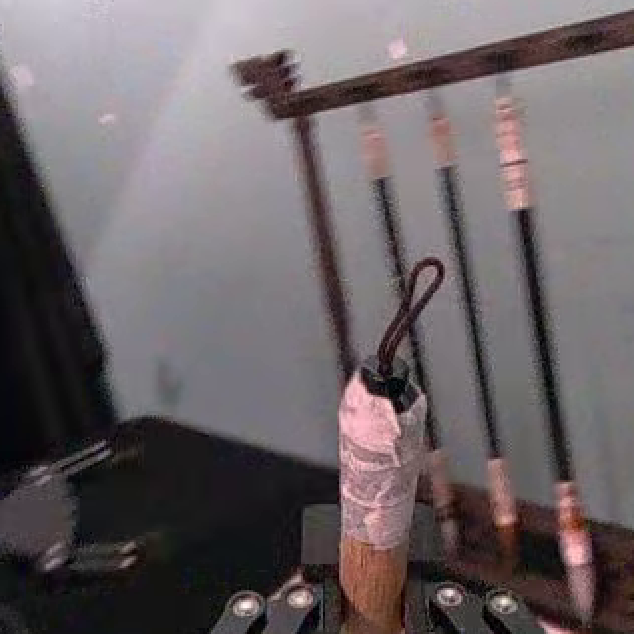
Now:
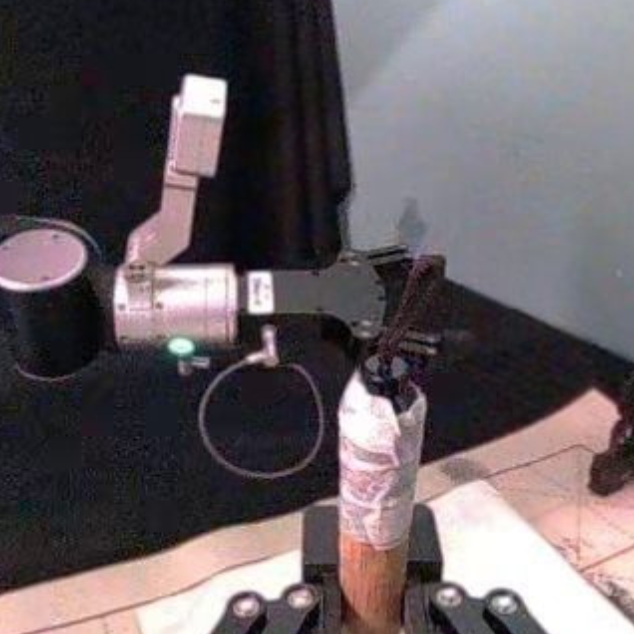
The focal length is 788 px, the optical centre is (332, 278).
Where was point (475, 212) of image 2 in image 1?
[217, 363]
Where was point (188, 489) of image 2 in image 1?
out of view
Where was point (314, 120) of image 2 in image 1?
[50, 300]
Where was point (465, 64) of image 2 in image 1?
[170, 224]
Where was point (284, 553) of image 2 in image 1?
out of view
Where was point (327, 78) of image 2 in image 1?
[55, 256]
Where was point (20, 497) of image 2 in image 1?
out of view
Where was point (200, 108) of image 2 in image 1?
out of view
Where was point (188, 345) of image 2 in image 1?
out of view
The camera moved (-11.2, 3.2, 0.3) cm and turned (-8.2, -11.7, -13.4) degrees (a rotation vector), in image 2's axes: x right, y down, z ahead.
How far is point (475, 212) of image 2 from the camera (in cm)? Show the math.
In image 1: (217, 363)
Lens distortion: small
Corrected for the turn = (217, 363) rotated by (8.2, 11.7, 13.4) degrees = (374, 240)
Parallax in x = 374 - 475 = -101 px
Pixels from centre = 374 - 332 = 42 px
Depth = (focal length * move right - pixels from centre * move ahead) / parallax = (788 * (-11.2) - 42 * 0.3) / (-101) = (-8825.6 - 12.6) / (-101) = -8838.2 / (-101) = 87.5 cm
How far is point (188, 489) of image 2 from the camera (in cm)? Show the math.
In image 1: out of view, so can't triangulate
Depth ≈ 55.2 cm
